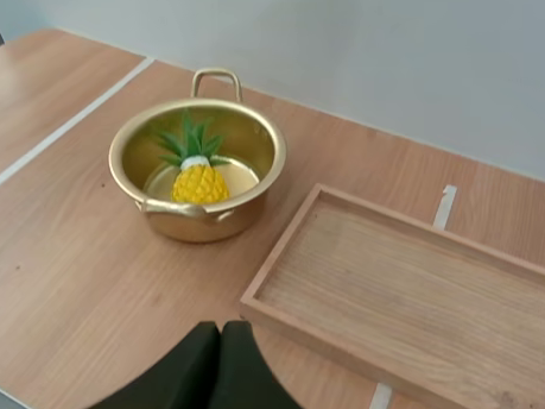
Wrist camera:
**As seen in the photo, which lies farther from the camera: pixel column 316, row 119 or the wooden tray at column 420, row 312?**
Pixel column 316, row 119.

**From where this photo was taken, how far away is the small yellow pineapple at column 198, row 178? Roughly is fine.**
~44 cm.

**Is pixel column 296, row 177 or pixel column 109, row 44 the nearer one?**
Pixel column 296, row 177.

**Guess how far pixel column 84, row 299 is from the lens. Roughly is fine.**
~41 cm.

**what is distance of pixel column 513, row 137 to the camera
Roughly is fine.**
~51 cm.

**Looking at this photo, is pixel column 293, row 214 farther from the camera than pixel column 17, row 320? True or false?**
True.

